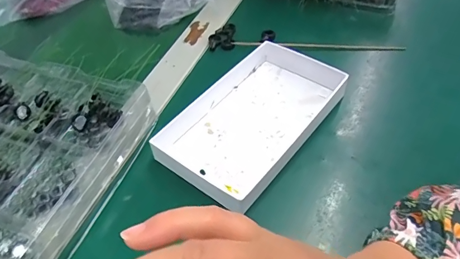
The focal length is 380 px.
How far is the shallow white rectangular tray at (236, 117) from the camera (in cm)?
36.2
